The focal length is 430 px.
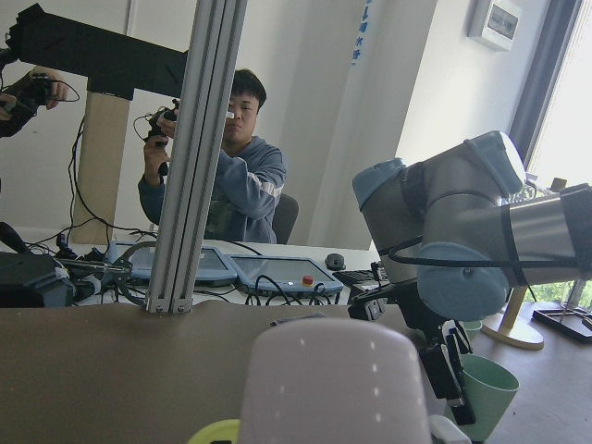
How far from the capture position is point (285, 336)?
10.8 centimetres

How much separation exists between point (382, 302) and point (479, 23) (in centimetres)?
246.5

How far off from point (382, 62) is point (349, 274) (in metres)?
1.659

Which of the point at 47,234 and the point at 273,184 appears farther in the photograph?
the point at 273,184

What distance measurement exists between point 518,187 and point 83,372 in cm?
51.7

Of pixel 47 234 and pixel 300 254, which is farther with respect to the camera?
pixel 300 254

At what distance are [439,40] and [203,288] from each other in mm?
2038

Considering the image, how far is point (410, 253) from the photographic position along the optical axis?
1.693 ft

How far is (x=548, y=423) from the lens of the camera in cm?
60.4

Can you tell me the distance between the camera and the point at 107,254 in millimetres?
1045

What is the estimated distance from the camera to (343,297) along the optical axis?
1187mm

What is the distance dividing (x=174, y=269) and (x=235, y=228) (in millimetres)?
920

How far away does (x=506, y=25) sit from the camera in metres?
2.569

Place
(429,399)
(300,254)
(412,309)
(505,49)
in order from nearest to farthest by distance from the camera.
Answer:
(412,309) → (429,399) → (300,254) → (505,49)

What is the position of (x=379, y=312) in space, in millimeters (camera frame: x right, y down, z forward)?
(112, 118, 581)

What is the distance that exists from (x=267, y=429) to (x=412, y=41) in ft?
8.491

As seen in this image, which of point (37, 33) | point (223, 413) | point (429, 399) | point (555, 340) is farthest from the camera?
point (37, 33)

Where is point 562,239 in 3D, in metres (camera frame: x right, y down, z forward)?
(0.230, 0.013, 0.370)

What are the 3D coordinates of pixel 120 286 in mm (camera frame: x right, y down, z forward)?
(-366, 129, 897)

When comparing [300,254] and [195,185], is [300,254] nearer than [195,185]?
No

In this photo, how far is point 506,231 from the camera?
39.5cm

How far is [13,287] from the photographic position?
1.978 ft

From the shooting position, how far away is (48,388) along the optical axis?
0.445m
